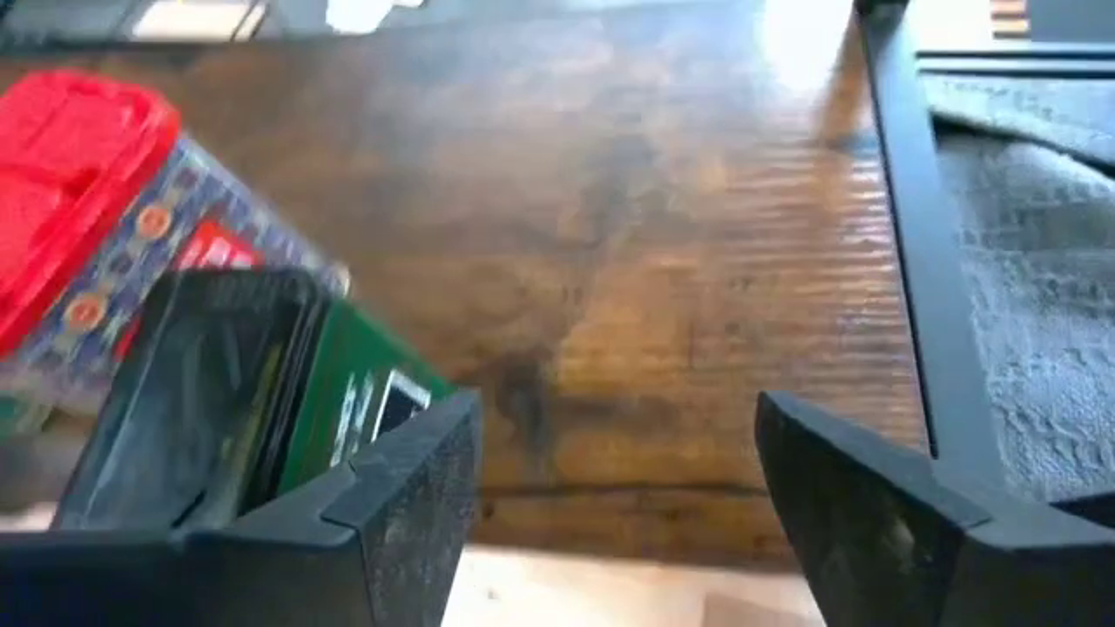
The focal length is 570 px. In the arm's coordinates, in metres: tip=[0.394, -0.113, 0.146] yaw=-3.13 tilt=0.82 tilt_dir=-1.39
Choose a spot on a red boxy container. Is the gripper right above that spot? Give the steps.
Red boxy container: pixel (126, 208)
Going straight down, the gripper lands at: (640, 460)
Error right in the picture ≈ -0.097 m
Error up in the picture ≈ 0.038 m
Picture right, in the arm's axes = (cos(yaw), sin(yaw)) = (cos(-3.13), sin(-3.13)) = (-1.000, -0.012)
Picture up, in the arm's axes = (-sin(yaw), cos(yaw)) = (0.012, -1.000)
Move = error right · picture right + error up · picture up = -0.097 · (-1.000, -0.012) + 0.038 · (0.012, -1.000) = (0.097, -0.037) m
Target = tip + move = (0.394, -0.113) + (0.097, -0.037) = (0.491, -0.150) m
Length of the move = √(0.097² + (-0.037)²) = 0.104 m
Lined up (within 0.02 m)? 0.104 ≥ 0.02, so no
